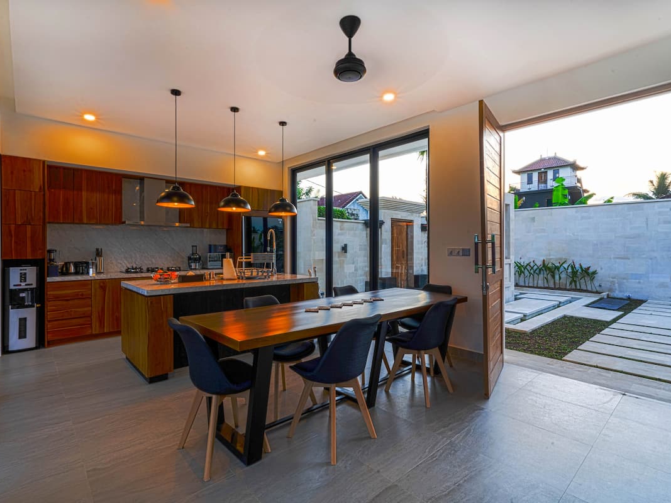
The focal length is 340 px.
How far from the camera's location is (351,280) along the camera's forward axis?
18.2ft

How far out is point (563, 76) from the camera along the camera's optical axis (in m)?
3.35

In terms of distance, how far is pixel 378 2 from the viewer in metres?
2.27

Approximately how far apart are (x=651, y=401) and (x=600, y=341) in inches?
81.1

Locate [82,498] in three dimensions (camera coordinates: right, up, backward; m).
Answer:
(-1.28, -1.25, -1.67)

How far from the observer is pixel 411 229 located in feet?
15.5

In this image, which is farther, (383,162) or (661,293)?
(661,293)

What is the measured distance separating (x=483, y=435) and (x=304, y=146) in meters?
4.72

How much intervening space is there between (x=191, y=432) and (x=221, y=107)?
3406 mm

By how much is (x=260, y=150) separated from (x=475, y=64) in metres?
3.75

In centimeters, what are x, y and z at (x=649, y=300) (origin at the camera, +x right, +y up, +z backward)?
(658, -104, -747)

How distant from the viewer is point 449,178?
4.08m

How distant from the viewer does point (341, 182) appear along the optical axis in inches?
225

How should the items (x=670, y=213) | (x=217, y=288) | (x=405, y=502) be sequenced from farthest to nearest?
(x=670, y=213)
(x=217, y=288)
(x=405, y=502)

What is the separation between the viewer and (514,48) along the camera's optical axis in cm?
286

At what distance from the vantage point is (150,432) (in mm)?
2302

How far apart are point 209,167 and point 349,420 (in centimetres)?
471

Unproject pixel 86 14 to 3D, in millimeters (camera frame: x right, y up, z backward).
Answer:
(-1753, 1664, -2324)

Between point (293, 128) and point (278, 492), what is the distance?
14.0ft

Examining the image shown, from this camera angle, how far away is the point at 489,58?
118 inches

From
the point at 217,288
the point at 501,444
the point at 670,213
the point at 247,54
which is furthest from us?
the point at 670,213

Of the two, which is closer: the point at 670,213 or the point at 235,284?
the point at 235,284

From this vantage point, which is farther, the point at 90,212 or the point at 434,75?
the point at 90,212
